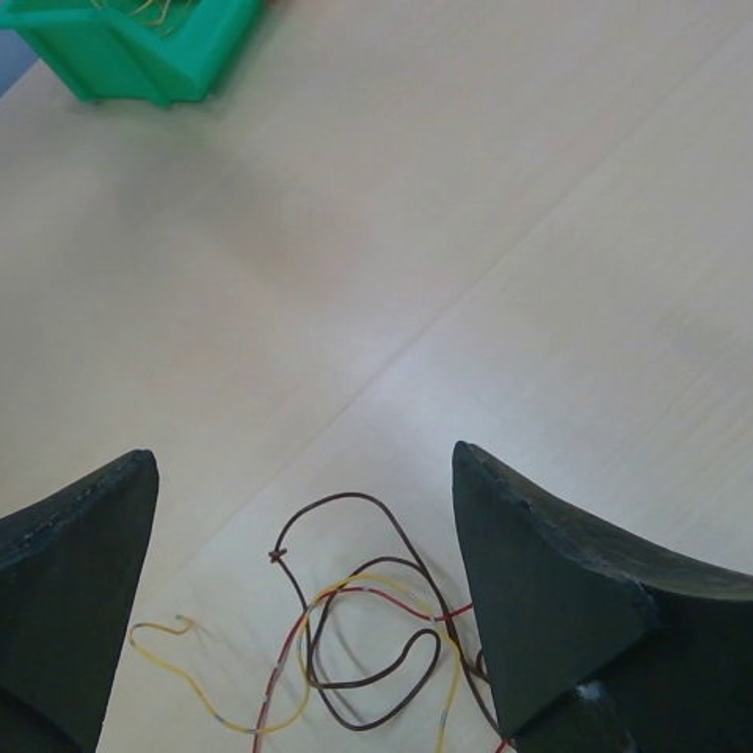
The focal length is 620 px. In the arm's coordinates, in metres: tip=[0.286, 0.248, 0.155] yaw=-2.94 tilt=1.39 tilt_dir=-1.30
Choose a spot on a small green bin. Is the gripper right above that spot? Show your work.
Small green bin: pixel (107, 55)
Where the gripper would land: (432, 568)
Error right in the picture ≈ -0.175 m
Error up in the picture ≈ 0.343 m
Picture right, in the arm's axes = (cos(yaw), sin(yaw)) = (cos(-2.94), sin(-2.94)) = (-0.980, -0.200)
Picture up, in the arm's axes = (-sin(yaw), cos(yaw)) = (0.200, -0.980)
Move = error right × picture right + error up × picture up = -0.175 × (-0.980, -0.200) + 0.343 × (0.200, -0.980) = (0.240, -0.301) m
Target = tip + move = (0.286, 0.248) + (0.240, -0.301) = (0.526, -0.053) m
Distance to move = √(0.240² + (-0.301)²) = 0.385 m
Lined up (within 0.02 m)? 0.385 ≥ 0.02, so no
